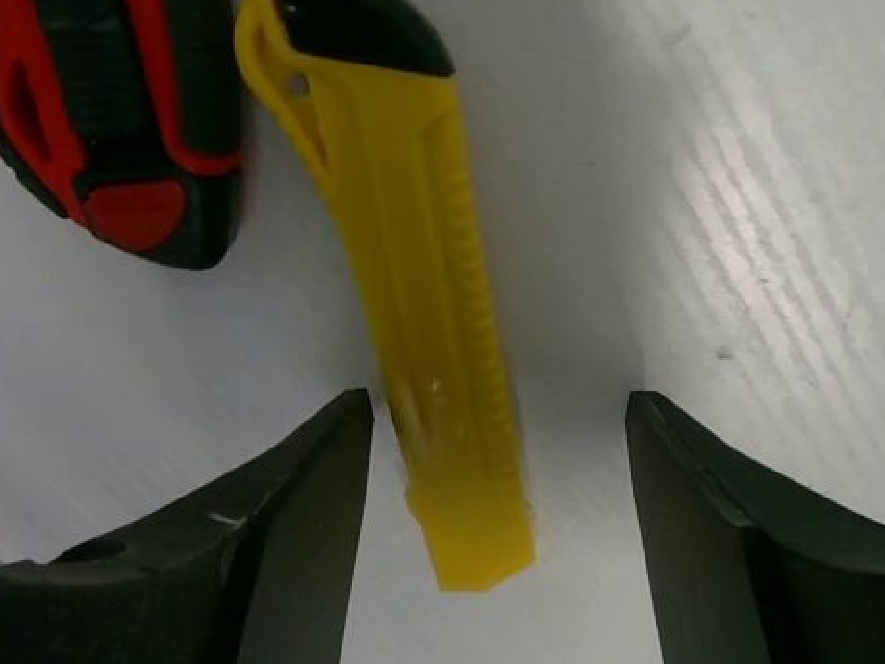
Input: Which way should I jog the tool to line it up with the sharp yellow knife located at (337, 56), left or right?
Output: left
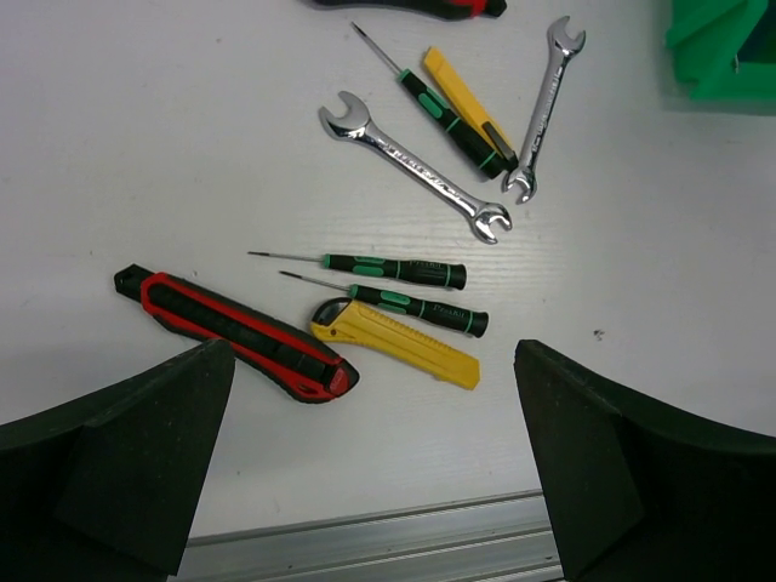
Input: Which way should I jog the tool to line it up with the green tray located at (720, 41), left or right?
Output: right
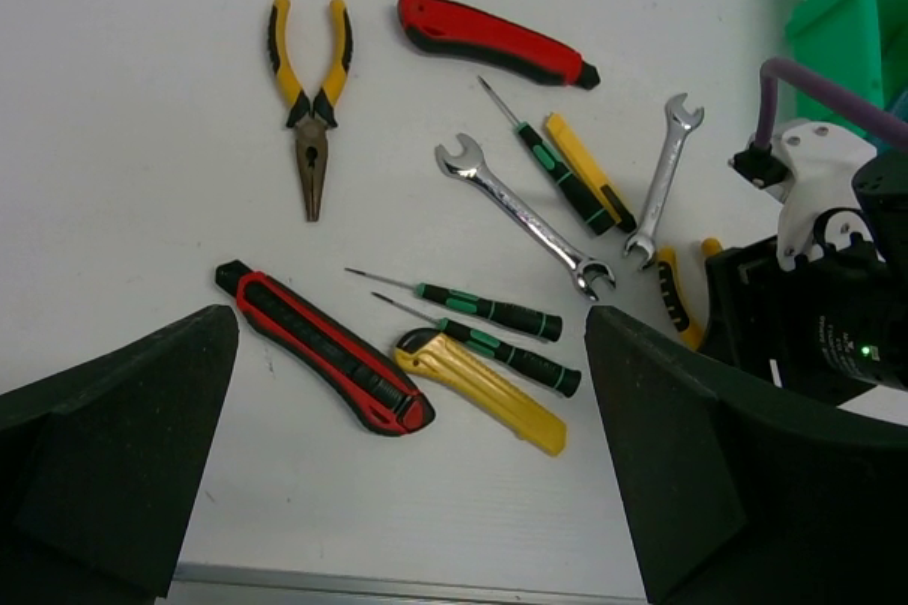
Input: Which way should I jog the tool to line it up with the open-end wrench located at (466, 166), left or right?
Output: right
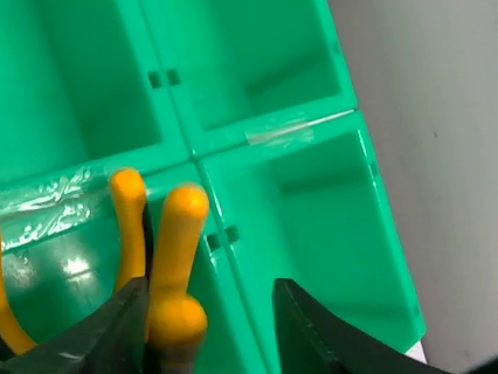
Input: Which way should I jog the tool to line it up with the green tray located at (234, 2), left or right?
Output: right
